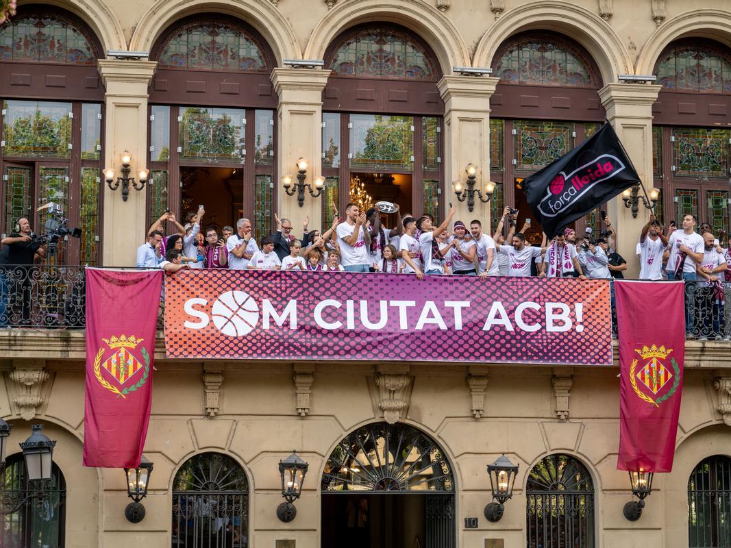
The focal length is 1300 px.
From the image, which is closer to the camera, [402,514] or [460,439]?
[460,439]

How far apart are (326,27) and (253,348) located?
20.2 feet

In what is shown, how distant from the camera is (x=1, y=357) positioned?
62.7ft

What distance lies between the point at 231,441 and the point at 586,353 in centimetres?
564

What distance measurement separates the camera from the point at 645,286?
20204mm

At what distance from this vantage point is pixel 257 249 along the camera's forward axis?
67.0ft

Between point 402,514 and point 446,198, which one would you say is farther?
point 402,514

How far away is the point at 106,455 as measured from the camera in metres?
18.7

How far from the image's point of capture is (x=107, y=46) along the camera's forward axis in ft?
70.8

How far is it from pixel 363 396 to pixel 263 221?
3720 millimetres

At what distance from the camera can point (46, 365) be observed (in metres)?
19.5

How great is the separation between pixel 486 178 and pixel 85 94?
697 cm

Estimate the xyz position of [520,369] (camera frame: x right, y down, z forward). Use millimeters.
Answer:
(2472, 1526, 20662)

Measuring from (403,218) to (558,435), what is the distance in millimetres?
4284

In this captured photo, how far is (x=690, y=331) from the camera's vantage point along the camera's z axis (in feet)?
67.8

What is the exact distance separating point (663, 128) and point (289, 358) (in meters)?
8.73

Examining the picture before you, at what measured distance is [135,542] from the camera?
63.9ft

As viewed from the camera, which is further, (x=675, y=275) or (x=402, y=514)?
(x=402, y=514)

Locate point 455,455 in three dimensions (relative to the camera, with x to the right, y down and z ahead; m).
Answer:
(1.42, 2.88, 20.47)

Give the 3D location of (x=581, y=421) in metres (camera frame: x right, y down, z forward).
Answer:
(3.49, 2.38, 20.84)

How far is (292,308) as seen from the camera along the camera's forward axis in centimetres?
1943
